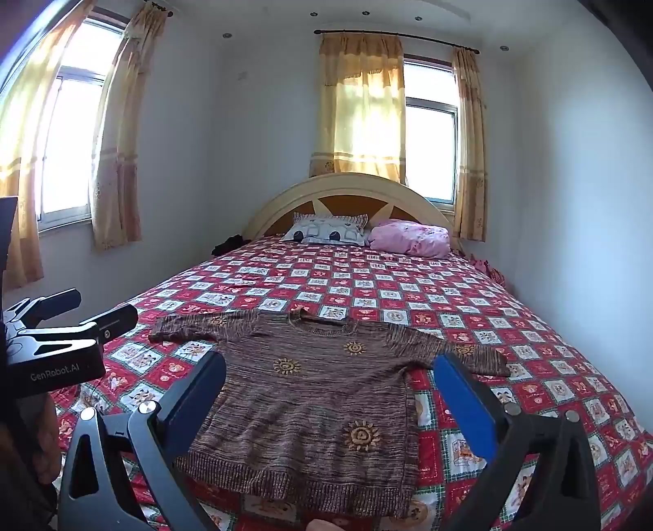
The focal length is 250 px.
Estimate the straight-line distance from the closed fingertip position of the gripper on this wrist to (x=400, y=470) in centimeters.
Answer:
26.9

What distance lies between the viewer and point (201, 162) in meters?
1.936

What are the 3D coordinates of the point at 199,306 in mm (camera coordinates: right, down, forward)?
(-411, 80, 720)

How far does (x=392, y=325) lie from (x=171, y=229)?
6.205 feet

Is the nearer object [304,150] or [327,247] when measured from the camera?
[327,247]

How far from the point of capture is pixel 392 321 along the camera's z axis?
0.699m

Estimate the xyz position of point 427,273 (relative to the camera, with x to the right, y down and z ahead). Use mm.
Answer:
(491, -41, 1194)

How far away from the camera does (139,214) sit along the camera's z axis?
1.351 meters

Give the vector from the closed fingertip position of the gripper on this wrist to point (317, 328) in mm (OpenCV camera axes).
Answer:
(-31, 85, 514)

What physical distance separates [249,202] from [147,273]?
1.078 m

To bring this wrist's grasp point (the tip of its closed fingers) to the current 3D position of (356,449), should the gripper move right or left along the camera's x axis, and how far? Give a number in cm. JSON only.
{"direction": "right", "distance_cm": 3.7}

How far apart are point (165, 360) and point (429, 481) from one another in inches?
21.55

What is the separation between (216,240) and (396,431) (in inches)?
92.02

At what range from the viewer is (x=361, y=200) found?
1.923m

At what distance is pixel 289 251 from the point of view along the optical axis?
1542 mm

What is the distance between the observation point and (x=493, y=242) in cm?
189.9

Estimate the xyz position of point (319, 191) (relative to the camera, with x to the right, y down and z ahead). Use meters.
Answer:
(-0.082, -0.725, 1.953)

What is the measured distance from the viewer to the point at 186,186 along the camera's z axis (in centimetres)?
181.6

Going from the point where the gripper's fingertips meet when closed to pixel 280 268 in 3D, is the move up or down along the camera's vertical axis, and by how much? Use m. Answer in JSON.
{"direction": "up", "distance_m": 0.098}

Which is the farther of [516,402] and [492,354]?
[492,354]

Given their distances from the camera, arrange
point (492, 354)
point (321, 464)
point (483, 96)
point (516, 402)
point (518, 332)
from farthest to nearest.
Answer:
point (483, 96)
point (518, 332)
point (492, 354)
point (516, 402)
point (321, 464)

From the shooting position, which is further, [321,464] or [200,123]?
[200,123]

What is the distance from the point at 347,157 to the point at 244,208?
1.004 meters

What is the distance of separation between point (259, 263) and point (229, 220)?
1.213 metres

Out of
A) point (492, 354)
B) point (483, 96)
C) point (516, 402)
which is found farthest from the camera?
point (483, 96)

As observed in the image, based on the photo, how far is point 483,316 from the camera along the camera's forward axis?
2.414 ft

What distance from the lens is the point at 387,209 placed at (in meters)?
1.913
